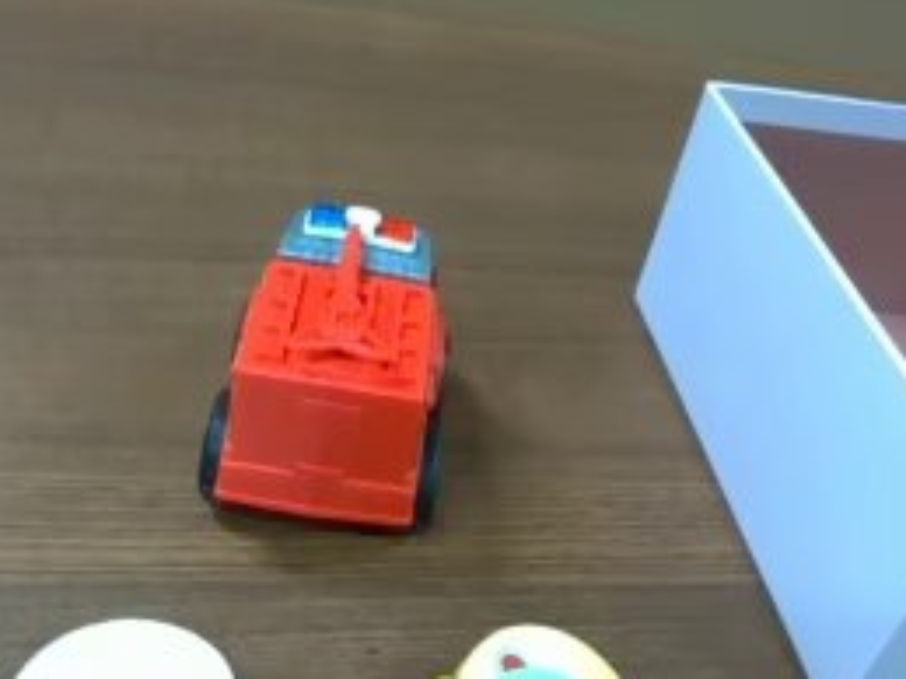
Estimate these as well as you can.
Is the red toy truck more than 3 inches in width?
No.
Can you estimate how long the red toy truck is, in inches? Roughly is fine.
Approx. 3 inches.
